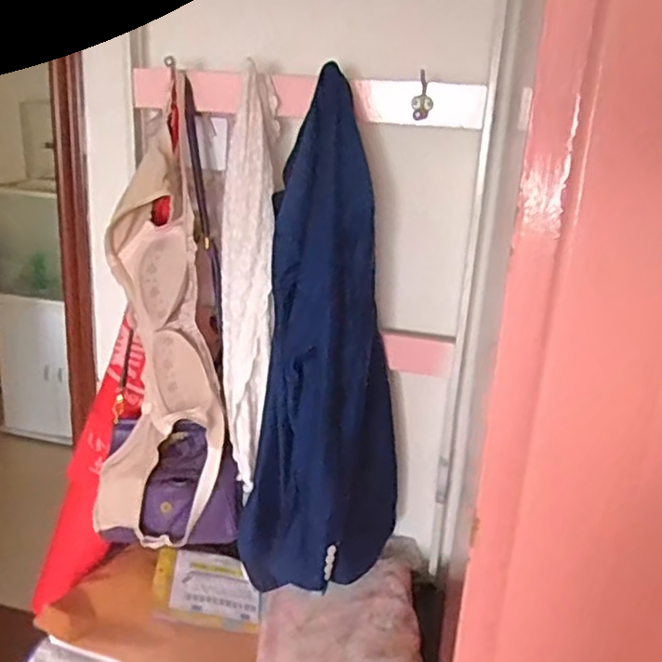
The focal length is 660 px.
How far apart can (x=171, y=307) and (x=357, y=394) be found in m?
0.32

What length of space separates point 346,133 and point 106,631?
2.799 feet

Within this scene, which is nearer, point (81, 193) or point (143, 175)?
point (143, 175)

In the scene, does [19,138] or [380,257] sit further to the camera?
[19,138]

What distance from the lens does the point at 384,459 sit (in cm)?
109.8

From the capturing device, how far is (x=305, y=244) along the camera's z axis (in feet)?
3.08

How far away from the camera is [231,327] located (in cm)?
101.6

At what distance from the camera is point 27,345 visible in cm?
258.5

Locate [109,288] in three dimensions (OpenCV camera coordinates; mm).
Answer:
(-412, -79, 1218)

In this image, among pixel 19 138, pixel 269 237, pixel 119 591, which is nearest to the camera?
pixel 269 237

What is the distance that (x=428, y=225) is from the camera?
986 millimetres

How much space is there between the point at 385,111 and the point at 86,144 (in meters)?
0.54

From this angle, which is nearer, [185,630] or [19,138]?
[185,630]

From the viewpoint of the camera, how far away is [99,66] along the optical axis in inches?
41.43

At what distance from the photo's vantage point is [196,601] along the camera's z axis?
1.07m

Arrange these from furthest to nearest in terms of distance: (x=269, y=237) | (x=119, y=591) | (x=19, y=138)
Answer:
(x=19, y=138)
(x=119, y=591)
(x=269, y=237)

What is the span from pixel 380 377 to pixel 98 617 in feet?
1.97

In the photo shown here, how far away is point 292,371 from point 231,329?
0.392 feet

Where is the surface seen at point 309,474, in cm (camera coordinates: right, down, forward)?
(-3.3, 21.7, 99.0)

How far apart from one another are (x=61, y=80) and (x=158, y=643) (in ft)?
3.05

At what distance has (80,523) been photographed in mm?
1185

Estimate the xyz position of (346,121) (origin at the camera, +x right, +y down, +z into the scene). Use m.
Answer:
(0.021, -0.291, 0.909)

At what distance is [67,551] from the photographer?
1218 millimetres
